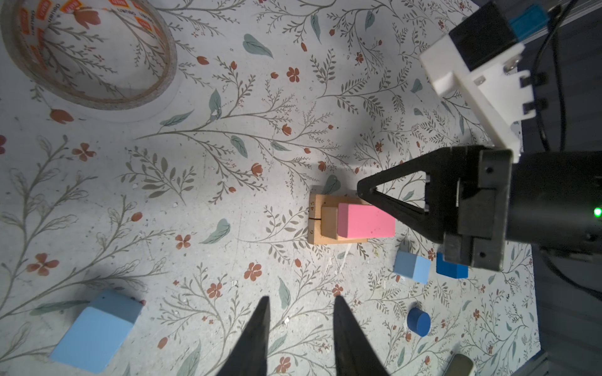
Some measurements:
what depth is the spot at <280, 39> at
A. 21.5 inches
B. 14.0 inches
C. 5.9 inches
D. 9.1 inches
D
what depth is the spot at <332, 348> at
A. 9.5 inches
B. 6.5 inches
A
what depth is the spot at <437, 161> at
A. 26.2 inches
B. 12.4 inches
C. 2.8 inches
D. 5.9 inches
D
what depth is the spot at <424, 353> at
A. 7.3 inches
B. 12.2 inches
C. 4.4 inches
B
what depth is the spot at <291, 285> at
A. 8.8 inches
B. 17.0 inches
A
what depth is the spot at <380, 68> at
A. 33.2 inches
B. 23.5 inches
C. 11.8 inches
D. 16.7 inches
C
